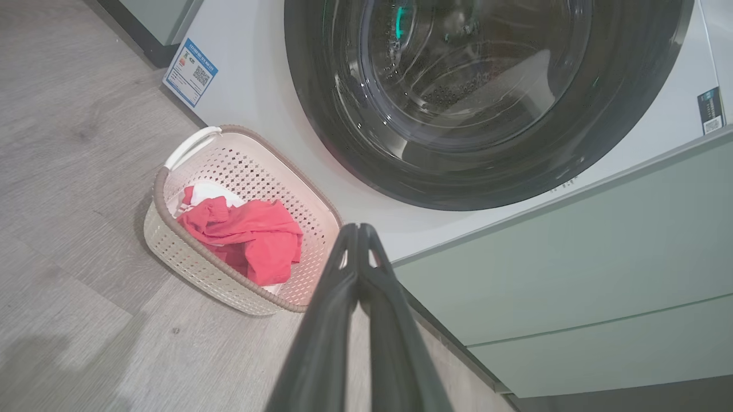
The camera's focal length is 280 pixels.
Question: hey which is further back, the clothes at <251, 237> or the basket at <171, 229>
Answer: The clothes sits farther back.

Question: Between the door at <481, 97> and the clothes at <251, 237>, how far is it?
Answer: Around 0.429 metres, point to point.

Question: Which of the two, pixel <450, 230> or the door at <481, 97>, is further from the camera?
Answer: Pixel <450, 230>, by depth.

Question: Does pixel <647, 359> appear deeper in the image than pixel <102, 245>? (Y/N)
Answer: Y

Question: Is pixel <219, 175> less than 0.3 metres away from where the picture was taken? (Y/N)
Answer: N

